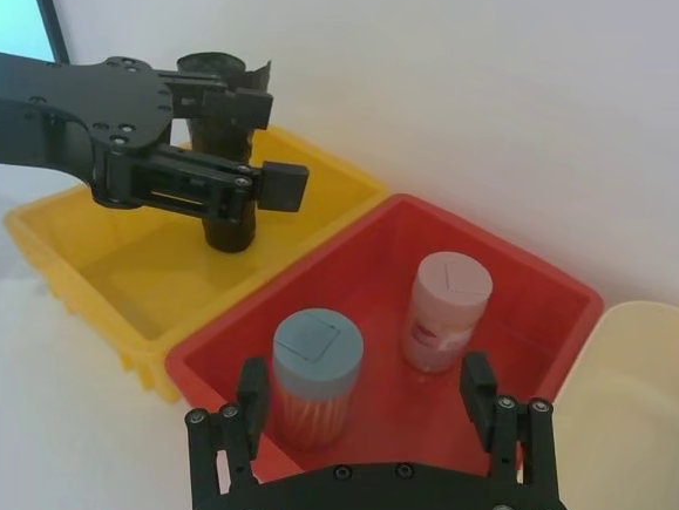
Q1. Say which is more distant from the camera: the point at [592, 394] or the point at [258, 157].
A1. The point at [258, 157], it's more distant.

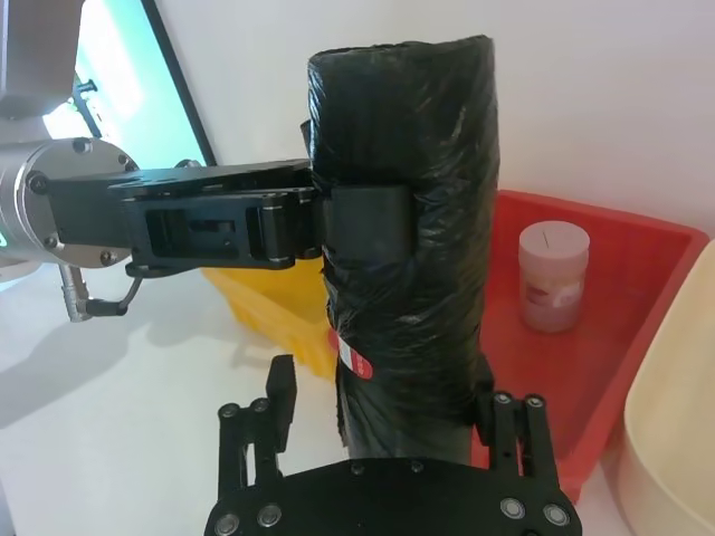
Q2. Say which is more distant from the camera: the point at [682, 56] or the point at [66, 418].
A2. The point at [66, 418], it's more distant.

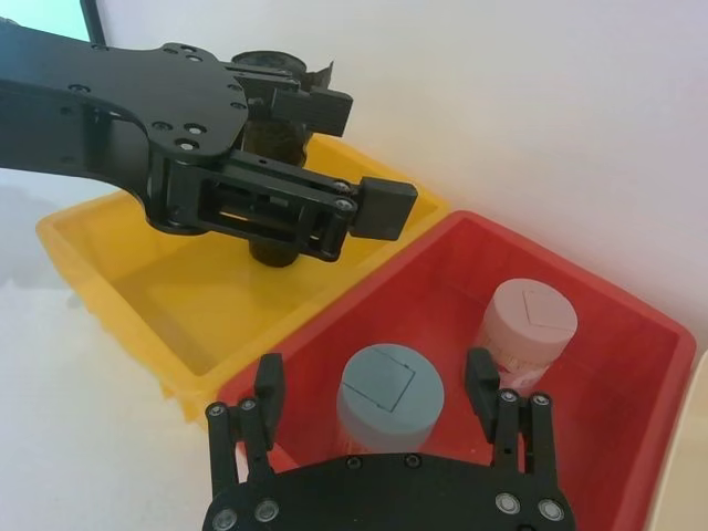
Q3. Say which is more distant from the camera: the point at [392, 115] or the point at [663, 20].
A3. The point at [392, 115], it's more distant.

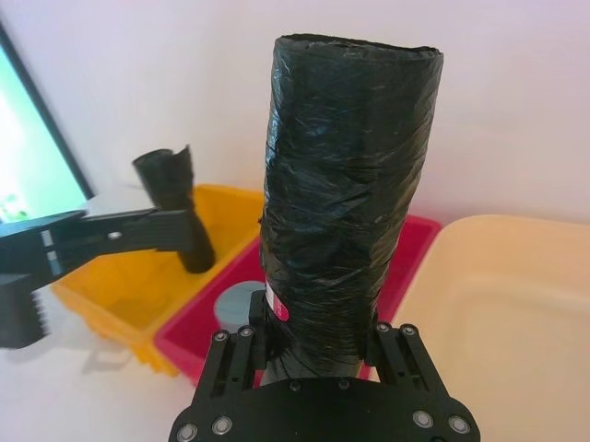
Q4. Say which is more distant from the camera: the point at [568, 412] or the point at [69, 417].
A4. The point at [69, 417], it's more distant.

